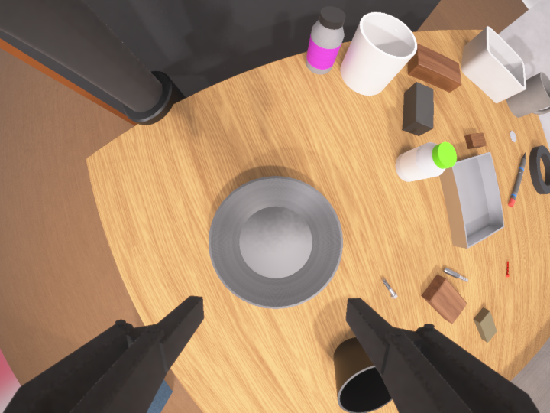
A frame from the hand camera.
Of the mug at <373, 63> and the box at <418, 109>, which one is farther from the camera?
the box
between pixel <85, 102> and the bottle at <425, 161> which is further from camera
pixel <85, 102>
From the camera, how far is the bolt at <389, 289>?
about 31.4 cm
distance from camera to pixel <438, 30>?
about 32.4 cm
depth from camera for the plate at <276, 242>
about 32.0 cm
